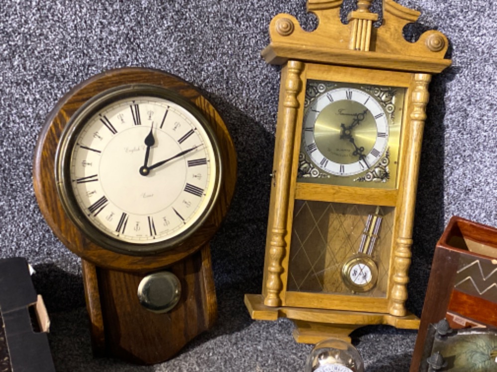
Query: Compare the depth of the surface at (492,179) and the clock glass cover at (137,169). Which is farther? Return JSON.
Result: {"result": "surface at (492,179)"}
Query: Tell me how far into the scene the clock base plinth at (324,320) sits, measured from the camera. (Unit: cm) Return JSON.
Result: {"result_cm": 135}
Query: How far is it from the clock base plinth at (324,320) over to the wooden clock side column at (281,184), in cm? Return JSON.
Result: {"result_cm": 23}
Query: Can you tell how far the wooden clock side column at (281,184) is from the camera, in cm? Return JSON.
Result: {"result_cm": 134}
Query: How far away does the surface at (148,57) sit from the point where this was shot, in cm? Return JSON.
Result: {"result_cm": 139}
